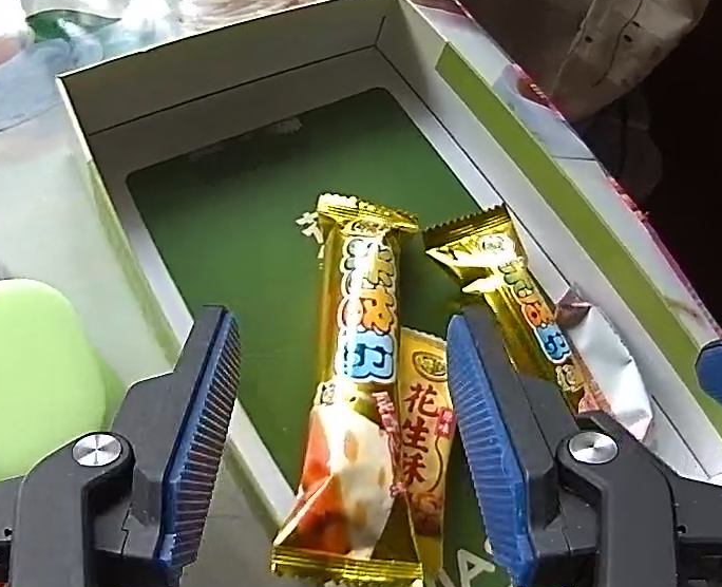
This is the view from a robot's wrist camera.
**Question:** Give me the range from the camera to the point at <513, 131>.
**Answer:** 237 millimeters

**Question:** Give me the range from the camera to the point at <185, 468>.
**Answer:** 83 millimeters

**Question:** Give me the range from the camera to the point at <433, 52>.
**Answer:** 252 millimeters

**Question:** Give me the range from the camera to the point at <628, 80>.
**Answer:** 554 millimeters

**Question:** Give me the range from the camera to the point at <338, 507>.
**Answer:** 153 millimeters

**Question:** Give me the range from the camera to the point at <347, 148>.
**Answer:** 252 millimeters

